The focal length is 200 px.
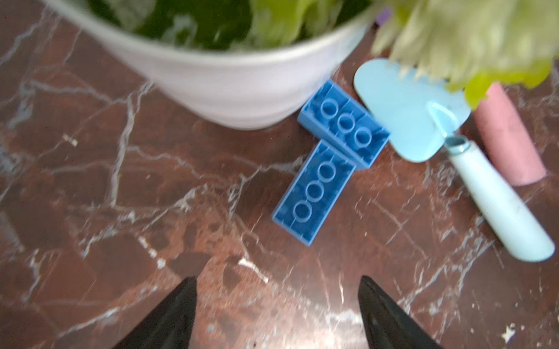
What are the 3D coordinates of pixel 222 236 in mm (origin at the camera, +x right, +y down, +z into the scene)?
(-45, 46, 156)

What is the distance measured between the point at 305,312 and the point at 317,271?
31 millimetres

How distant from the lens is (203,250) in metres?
0.154

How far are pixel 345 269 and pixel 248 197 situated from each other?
95 mm

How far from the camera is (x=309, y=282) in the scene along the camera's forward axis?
15.9 centimetres

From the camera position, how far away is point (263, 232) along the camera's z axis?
0.159 m

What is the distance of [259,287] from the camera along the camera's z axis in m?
0.155

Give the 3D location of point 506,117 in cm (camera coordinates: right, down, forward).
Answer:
(17.7, -4.2, 15.8)

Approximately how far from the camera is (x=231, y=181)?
6.30 inches

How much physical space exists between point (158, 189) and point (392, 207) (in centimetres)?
19.1

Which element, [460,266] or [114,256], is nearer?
[114,256]

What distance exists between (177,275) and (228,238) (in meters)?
0.046

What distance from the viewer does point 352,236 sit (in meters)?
0.165

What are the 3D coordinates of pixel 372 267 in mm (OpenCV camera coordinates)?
(76, 71, 165)

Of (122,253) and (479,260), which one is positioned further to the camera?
(479,260)

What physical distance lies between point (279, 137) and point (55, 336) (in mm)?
211

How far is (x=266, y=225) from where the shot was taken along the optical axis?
0.160 m

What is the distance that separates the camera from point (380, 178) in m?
0.172

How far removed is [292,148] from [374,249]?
0.103m

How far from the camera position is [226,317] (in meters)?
0.151
